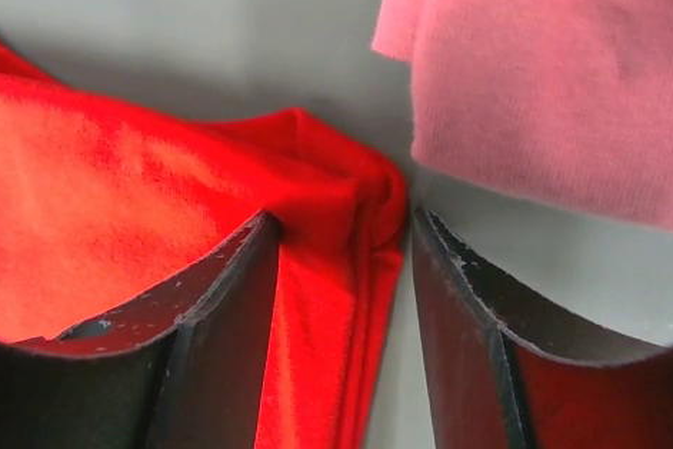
Q1. In this wrist-cam shot, is the red cloth at (55, 198) on the left or the right side of the fingers?
A1. Left.

Q2. Would the gripper still be short of the red cloth at (55, 198) after advancing 0.3 inches in the direction it points?
A2. Yes.

